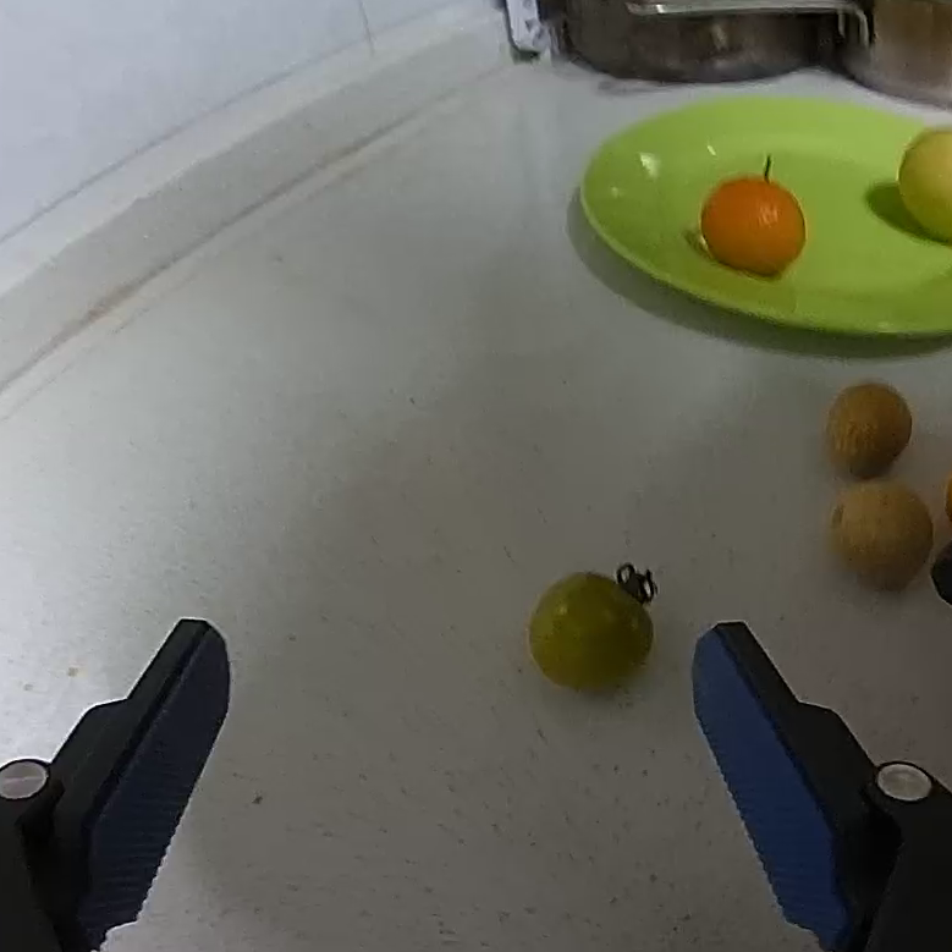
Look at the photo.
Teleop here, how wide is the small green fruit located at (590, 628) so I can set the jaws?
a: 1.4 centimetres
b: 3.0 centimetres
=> b
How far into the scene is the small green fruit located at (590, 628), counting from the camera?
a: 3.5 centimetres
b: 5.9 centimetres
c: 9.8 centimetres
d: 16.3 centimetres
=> d
